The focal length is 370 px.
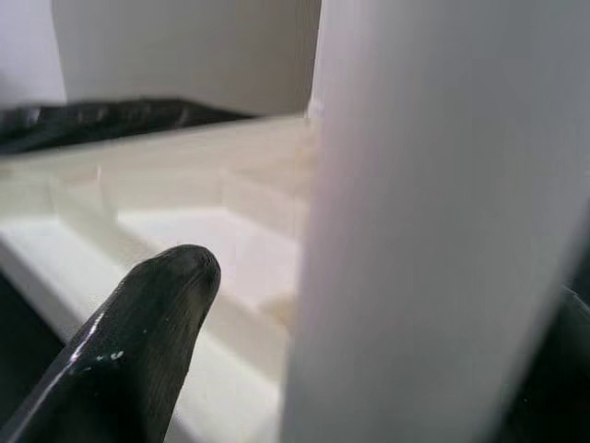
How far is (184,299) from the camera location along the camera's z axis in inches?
2.95

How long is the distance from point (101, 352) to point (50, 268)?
202 millimetres

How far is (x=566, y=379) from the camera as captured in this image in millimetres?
58

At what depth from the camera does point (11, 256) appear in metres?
0.229

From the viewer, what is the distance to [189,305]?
0.077 metres

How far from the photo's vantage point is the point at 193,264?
84 mm

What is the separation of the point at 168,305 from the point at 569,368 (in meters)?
0.067

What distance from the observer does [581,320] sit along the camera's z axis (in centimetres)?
5.8

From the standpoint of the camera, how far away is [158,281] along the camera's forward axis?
72 mm

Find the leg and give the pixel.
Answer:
(442, 221)

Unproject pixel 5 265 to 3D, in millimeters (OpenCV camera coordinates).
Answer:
(-174, 30, 224)

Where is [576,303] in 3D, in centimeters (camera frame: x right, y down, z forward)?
(4.7, 1.4, 6.2)

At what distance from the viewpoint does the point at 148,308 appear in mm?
65

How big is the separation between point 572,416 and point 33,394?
83 mm
